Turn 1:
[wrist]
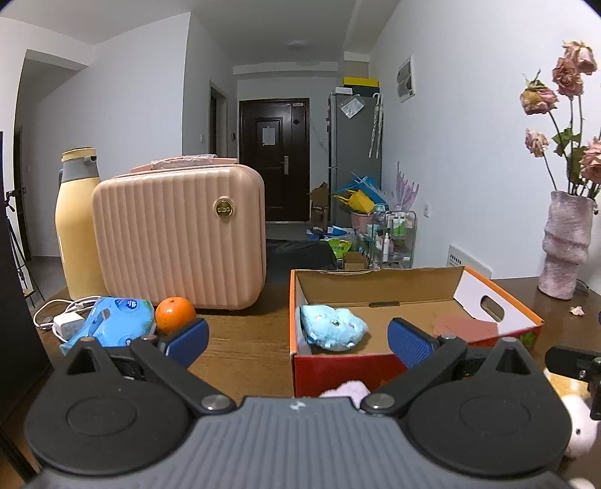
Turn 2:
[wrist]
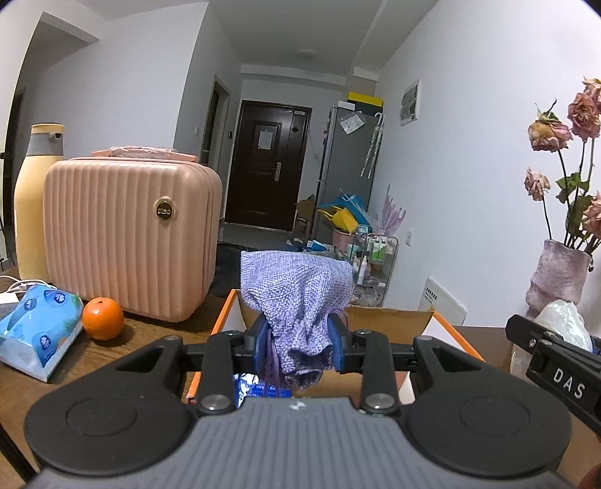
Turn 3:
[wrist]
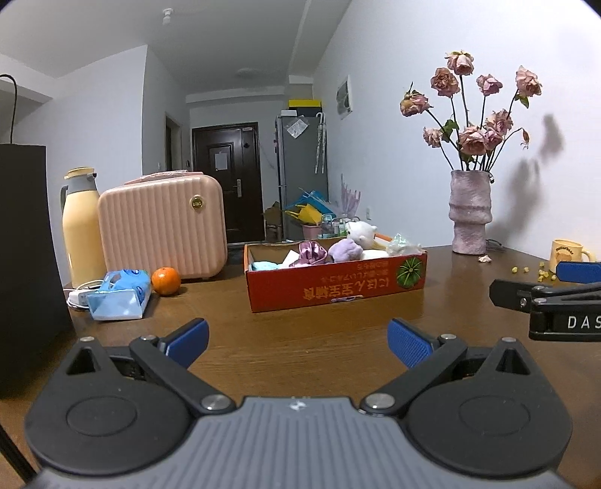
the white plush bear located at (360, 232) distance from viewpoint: 0.550 m
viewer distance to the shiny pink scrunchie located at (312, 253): 0.556 m
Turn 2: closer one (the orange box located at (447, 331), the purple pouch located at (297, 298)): the purple pouch
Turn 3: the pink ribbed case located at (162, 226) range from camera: 0.569 m
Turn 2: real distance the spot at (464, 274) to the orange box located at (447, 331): 0.893 m
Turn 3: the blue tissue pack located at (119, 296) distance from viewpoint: 0.404 m
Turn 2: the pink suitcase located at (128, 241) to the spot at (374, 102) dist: 3.092 m
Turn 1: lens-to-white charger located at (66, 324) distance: 0.315 m
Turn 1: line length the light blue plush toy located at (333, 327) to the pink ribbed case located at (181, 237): 0.261 m
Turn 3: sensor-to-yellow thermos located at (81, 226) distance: 0.540 m
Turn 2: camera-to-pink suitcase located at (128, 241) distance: 0.339 m
